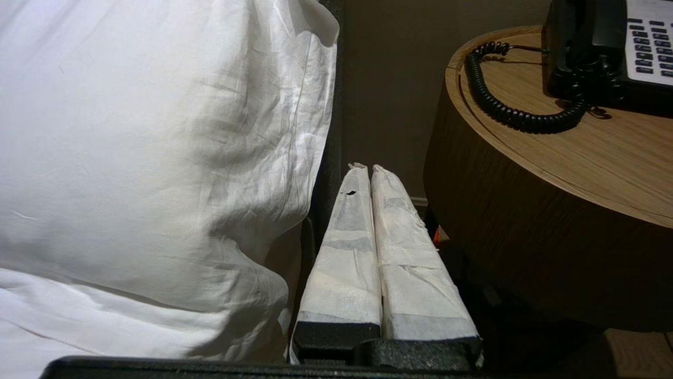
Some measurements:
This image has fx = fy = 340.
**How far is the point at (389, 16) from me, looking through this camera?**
Approx. 60 cm

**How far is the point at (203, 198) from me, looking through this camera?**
Approx. 22 cm

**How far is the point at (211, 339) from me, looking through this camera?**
Approx. 22 cm

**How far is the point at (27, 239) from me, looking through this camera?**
Approx. 21 cm

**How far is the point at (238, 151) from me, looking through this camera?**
Approx. 26 cm

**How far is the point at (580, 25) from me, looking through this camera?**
Approx. 37 cm

